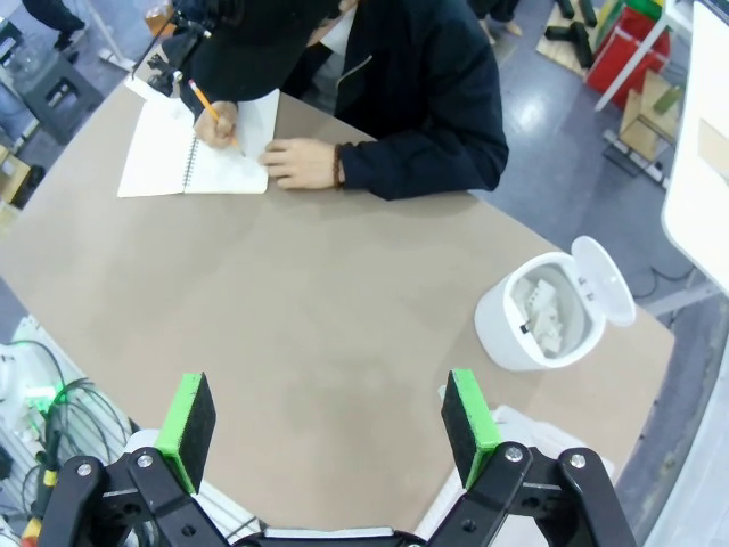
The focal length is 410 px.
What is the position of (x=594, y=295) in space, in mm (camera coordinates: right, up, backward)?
(286, -15, -465)

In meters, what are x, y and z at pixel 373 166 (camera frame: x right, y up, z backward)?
(0.011, 0.169, -0.587)

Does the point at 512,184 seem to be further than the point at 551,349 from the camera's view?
Yes

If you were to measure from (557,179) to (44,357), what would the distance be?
190.8cm

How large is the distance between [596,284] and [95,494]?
0.499 meters

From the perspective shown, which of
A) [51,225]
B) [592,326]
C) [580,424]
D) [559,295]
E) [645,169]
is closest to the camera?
[592,326]

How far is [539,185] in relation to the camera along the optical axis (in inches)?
64.67

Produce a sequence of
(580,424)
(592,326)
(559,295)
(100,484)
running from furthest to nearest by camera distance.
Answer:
(580,424) > (559,295) > (592,326) > (100,484)

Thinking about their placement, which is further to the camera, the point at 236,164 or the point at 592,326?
the point at 236,164

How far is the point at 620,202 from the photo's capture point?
1633 millimetres

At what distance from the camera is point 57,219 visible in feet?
2.057

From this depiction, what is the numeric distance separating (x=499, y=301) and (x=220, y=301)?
39.6 centimetres

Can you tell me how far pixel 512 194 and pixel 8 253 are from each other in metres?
1.701

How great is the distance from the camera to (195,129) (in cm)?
62.4

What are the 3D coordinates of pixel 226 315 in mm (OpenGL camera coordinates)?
(-206, -46, -592)

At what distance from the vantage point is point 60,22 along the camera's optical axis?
163.5 centimetres

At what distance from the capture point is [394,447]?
552 mm

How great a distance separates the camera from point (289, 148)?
595 mm

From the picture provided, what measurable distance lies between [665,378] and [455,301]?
58.81 inches

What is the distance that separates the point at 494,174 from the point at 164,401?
61.9 centimetres

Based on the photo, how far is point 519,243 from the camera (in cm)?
62.6

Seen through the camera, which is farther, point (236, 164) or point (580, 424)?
point (236, 164)

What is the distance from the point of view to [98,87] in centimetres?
173.6
